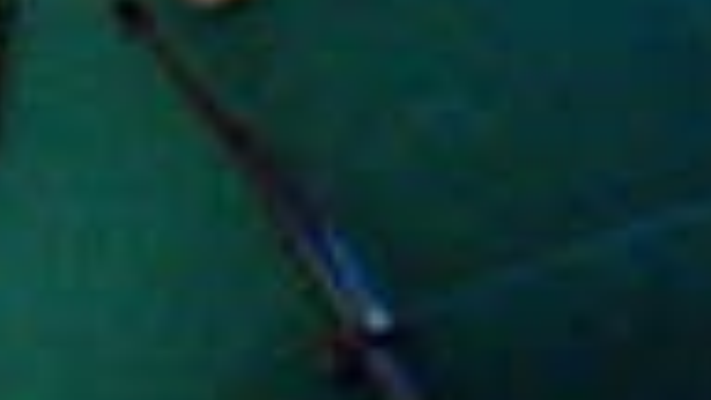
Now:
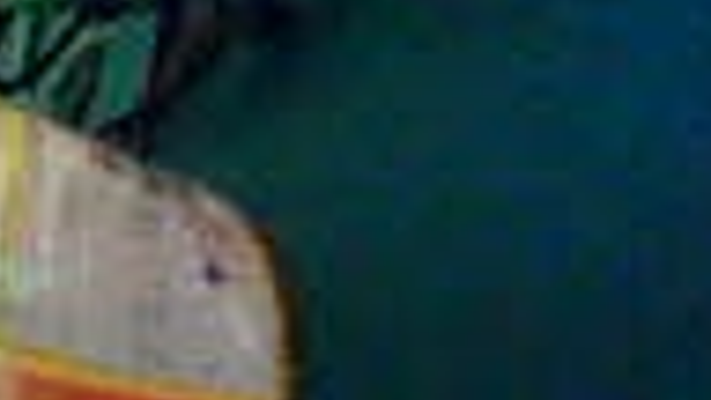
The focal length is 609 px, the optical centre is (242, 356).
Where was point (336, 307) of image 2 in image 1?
out of view
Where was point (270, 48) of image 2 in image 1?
out of view
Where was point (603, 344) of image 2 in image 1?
out of view
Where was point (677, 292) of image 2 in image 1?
out of view
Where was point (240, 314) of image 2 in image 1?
out of view
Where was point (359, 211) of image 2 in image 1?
out of view
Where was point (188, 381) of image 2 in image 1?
out of view
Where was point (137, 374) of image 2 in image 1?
out of view
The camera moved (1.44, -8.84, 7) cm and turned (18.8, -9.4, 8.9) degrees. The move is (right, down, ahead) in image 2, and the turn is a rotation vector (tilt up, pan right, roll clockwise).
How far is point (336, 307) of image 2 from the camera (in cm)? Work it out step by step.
Same point in image 1: out of view, so can't triangulate
Estimated depth ≈ 13.9 cm
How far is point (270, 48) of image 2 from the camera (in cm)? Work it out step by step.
Same point in image 1: out of view, so can't triangulate
Estimated depth ≈ 18.7 cm
